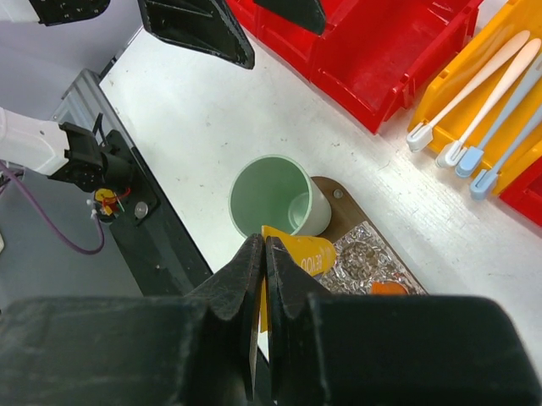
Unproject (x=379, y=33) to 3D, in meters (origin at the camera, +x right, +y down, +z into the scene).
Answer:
(0.148, -0.226, 0.444)

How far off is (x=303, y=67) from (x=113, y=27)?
0.47m

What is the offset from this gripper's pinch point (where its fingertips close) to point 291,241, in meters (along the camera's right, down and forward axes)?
(0.015, 0.003, 0.030)

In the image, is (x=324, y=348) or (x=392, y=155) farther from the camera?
(x=392, y=155)

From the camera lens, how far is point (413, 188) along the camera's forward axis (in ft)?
1.34

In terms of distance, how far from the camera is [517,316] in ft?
1.14

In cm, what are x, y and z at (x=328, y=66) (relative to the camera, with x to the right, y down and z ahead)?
(7.7, -17.8, 43.6)

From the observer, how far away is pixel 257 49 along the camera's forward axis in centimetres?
53.7

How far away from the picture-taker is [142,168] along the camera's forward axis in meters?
0.61

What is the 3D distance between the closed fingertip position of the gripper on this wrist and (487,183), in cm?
27.9

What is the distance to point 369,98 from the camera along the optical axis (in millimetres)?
441

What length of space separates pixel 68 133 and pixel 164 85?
7.90 inches

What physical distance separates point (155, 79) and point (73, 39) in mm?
201

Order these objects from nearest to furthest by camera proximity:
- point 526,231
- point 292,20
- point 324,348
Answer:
point 324,348 < point 292,20 < point 526,231

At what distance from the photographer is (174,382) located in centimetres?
3.1

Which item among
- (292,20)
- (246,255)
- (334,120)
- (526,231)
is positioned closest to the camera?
(246,255)

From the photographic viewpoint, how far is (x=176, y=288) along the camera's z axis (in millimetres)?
541

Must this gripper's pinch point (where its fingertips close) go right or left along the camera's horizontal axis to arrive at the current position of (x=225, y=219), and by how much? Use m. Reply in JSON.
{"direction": "left", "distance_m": 0.065}

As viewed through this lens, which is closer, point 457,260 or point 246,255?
point 246,255

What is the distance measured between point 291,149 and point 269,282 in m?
0.40

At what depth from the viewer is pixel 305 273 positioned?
9.7 centimetres

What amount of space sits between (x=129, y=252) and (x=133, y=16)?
0.49 meters

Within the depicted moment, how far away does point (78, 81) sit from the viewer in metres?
0.72

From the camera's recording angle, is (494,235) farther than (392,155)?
No

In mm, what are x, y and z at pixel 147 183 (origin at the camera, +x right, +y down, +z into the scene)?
(-216, -33, 592)

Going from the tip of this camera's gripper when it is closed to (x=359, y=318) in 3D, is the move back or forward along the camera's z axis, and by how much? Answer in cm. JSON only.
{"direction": "back", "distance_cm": 11.7}

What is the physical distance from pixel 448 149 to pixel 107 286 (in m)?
0.59
